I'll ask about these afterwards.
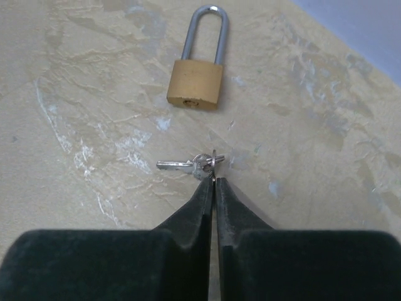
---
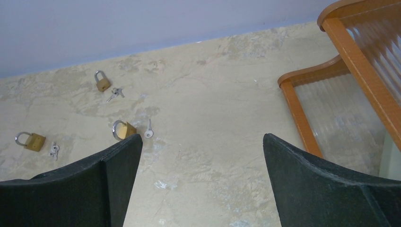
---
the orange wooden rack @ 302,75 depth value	39.2 cm
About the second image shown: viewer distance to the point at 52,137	48.7 cm
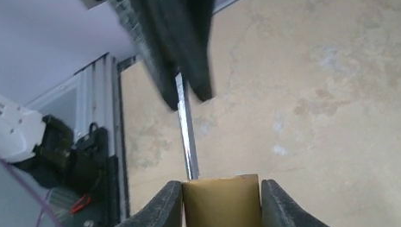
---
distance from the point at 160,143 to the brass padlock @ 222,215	48.6 cm
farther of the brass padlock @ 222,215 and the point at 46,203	The point at 46,203
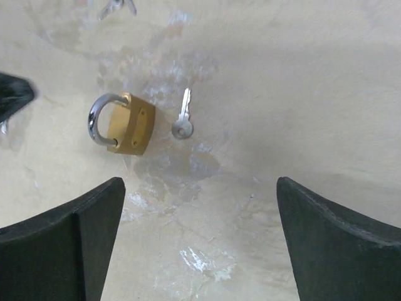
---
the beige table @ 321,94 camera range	20.1 cm
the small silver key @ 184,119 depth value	23.8 cm
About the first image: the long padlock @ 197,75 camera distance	16.0 cm
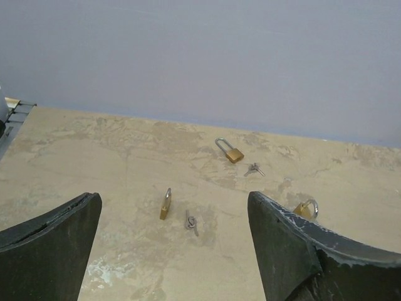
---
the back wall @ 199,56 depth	52.8 cm
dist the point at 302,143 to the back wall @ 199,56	33.0 cm
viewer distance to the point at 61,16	46.1 cm
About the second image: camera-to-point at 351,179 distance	6.8 cm
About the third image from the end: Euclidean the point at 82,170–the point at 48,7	32.4 cm
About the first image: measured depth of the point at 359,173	15.9 cm
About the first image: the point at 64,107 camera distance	17.0 cm
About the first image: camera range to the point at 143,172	16.1 cm
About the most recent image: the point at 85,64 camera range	53.0 cm
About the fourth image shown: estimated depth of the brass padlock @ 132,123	21.8 cm
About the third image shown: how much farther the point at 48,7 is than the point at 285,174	25.5 cm
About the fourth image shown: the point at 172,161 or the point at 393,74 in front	The point at 393,74
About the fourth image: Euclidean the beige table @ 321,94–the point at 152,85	14.4 cm
